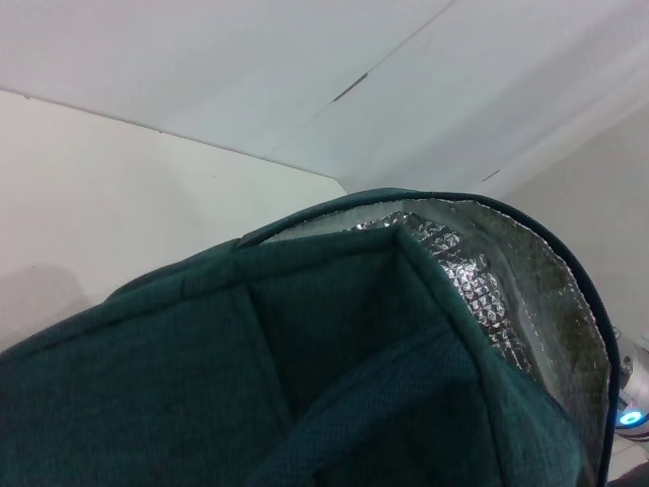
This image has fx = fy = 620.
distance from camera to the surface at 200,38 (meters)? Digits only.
0.448
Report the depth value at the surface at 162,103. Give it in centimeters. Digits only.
49.8
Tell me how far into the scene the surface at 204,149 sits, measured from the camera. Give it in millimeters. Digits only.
585
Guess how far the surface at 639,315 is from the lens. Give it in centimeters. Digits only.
151.3
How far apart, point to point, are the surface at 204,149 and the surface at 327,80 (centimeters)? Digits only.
13.5
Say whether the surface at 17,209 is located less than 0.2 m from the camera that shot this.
No.
